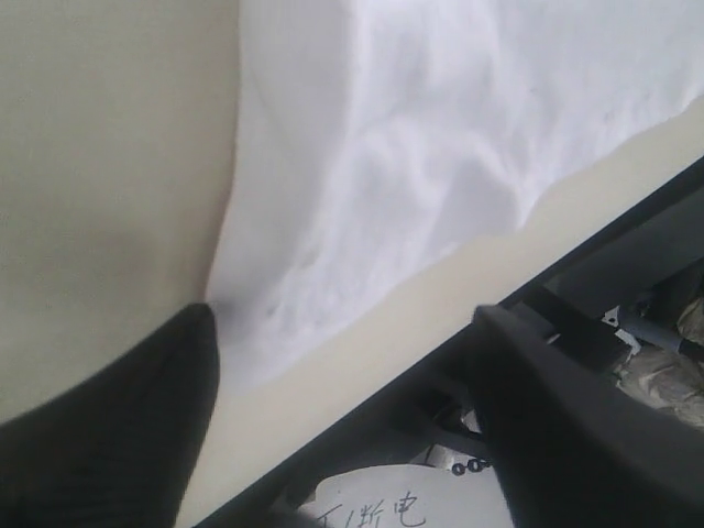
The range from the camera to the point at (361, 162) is thirteen centimetres.
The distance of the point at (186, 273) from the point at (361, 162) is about five centimetres.
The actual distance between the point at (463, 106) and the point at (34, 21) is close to ten centimetres.
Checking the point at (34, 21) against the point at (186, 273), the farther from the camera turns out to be the point at (186, 273).
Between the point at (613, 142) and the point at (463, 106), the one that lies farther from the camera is the point at (613, 142).
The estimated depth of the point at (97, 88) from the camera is nine centimetres.
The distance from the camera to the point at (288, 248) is thirteen centimetres.
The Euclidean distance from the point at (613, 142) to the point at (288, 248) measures fifteen centimetres.
